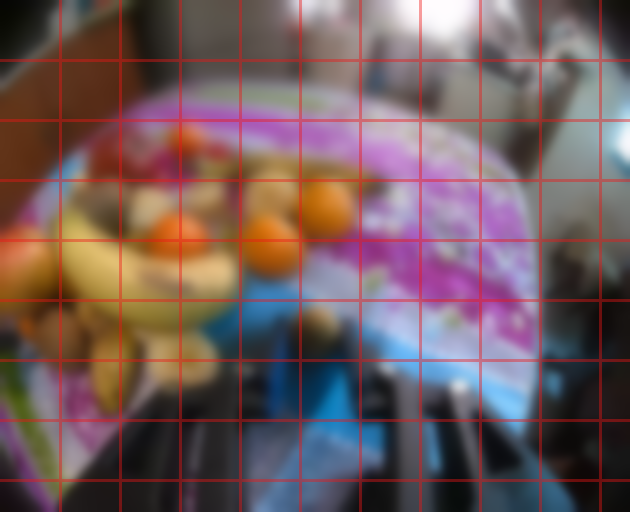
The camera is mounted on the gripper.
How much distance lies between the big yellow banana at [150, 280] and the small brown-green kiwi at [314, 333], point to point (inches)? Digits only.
2.9
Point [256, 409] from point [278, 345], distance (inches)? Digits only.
1.2
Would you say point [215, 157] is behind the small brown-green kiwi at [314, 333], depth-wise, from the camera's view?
Yep.
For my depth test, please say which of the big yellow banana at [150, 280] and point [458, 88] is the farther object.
point [458, 88]
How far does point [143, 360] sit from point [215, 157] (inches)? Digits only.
6.5
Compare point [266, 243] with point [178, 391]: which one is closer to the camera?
point [178, 391]
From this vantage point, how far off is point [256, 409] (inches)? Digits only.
2.5
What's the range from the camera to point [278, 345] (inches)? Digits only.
3.6
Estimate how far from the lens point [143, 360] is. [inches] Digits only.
4.3
